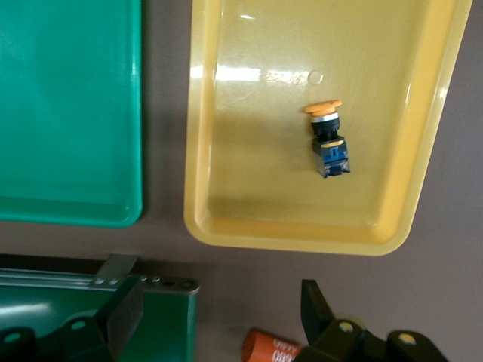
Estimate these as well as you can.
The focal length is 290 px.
> Find x, y, z, in cm, such that the orange cylinder is at the fingertip point plus (x, y, z) along the camera axes x right, y down, z forward.
(3.5, 15.5, 21.3)
